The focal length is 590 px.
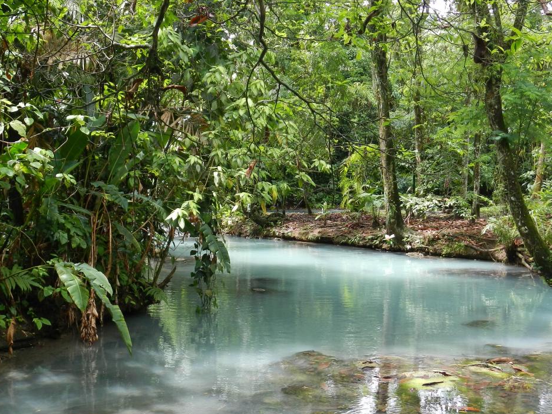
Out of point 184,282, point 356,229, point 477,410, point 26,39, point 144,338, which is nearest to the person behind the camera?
point 477,410

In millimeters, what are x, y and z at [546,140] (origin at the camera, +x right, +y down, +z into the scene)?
(4659, -1148, 10140)

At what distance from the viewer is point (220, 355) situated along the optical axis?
5.45m

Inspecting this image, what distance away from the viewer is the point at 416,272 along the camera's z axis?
1060cm

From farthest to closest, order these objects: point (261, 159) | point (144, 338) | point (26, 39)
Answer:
1. point (261, 159)
2. point (144, 338)
3. point (26, 39)

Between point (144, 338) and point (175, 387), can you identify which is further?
point (144, 338)

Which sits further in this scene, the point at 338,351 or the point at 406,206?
the point at 406,206

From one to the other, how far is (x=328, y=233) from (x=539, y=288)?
23.4 feet

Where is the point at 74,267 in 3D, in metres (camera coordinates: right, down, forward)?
(-1.44, 0.43, 4.27)

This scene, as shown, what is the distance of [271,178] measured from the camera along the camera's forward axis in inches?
654

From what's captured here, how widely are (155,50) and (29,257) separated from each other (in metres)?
3.49

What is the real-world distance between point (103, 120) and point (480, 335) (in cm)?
424

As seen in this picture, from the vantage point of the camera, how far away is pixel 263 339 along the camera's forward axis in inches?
236

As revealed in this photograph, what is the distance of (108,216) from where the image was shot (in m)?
5.61

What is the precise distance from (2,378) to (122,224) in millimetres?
1775

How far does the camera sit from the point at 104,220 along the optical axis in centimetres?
563

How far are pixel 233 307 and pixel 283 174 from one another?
32.9 ft

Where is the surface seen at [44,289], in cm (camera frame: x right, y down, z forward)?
(-188, 67, 486)

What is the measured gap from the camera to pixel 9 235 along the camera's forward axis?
4838 millimetres

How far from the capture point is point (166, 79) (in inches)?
252

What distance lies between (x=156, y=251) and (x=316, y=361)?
2660mm

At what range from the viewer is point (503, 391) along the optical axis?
425 centimetres

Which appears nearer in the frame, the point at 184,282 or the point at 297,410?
the point at 297,410
